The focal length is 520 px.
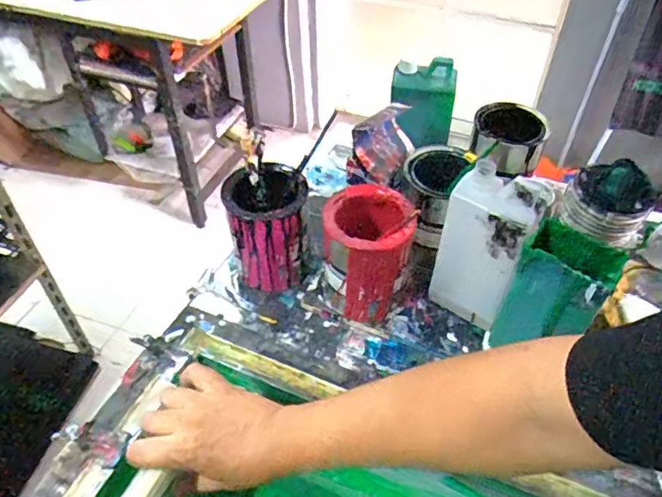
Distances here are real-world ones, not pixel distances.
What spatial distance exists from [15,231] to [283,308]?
88.5 centimetres

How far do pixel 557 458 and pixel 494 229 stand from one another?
27.7 centimetres

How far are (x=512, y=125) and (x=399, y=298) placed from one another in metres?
0.31

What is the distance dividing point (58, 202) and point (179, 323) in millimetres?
1555

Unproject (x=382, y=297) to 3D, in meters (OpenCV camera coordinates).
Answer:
(0.065, 0.061, 0.658)

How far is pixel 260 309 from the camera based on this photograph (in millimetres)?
720

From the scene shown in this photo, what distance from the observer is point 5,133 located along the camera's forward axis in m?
2.33

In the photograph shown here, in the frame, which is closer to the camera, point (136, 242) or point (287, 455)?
point (287, 455)

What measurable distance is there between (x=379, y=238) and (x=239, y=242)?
19.3 centimetres

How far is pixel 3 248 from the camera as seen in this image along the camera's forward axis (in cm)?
127.5

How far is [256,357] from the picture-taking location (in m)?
0.62

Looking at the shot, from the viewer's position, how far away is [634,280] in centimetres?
73.4

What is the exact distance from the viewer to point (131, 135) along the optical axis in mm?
1942

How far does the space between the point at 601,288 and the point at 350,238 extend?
10.56 inches

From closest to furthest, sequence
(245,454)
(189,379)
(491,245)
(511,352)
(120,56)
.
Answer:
(511,352)
(245,454)
(189,379)
(491,245)
(120,56)

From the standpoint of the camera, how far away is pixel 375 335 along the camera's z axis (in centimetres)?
68.0

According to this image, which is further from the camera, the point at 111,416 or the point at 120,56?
the point at 120,56

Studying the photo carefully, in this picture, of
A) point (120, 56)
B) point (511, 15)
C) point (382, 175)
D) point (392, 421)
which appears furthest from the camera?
point (511, 15)

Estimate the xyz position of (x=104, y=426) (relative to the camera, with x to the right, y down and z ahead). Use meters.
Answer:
(-0.257, 0.202, 0.612)

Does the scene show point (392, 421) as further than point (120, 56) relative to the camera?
No

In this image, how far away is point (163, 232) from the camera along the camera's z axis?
2.07 m

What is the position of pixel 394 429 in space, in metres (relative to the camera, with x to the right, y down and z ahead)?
(0.050, 0.140, 0.402)

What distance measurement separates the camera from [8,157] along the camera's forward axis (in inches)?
92.85
